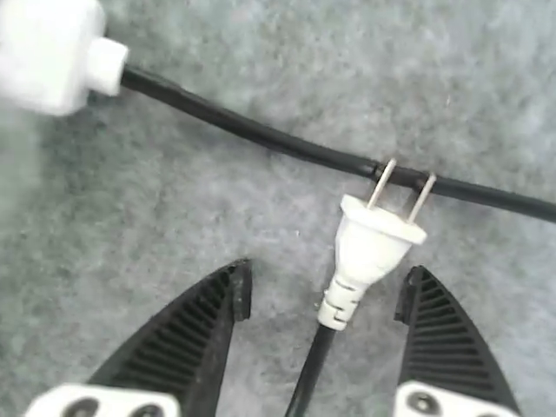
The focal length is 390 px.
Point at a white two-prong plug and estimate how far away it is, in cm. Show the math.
Pixel: (375, 236)
Opposite edges: (335, 238), (406, 253)
Size in the image = sqrt((406 - 335)**2 + (253 - 238)**2) = 73 px
Real size ~ 2.0 cm
Distance from the camera = focal length * real size / size in the image = 390 * 2.0 / 73 = 10.7 cm
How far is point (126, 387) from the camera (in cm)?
7.7
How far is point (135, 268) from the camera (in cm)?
11.2
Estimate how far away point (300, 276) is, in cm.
11.8
